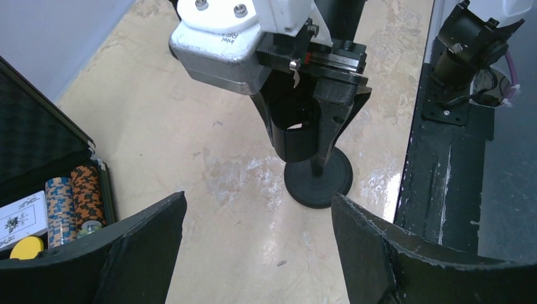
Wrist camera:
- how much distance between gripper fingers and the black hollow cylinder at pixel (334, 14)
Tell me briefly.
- The black hollow cylinder at pixel (334, 14) sits 4.9 inches from the gripper's fingertips.
